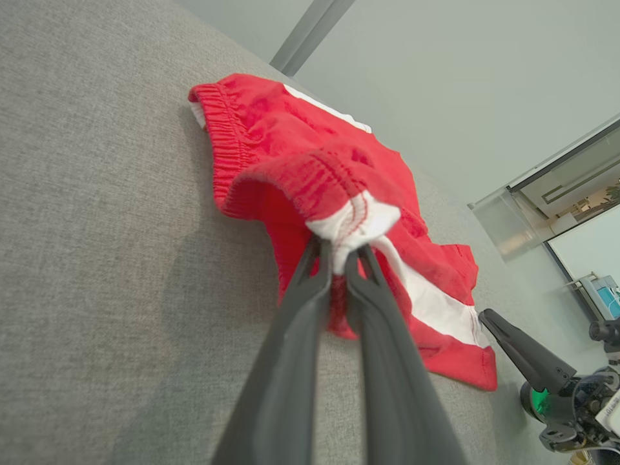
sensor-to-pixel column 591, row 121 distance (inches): 36
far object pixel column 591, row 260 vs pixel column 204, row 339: pixel column 591, row 260
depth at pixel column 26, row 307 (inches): 4
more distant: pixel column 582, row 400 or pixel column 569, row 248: pixel column 569, row 248
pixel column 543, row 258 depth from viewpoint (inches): 117
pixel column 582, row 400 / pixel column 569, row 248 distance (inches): 144
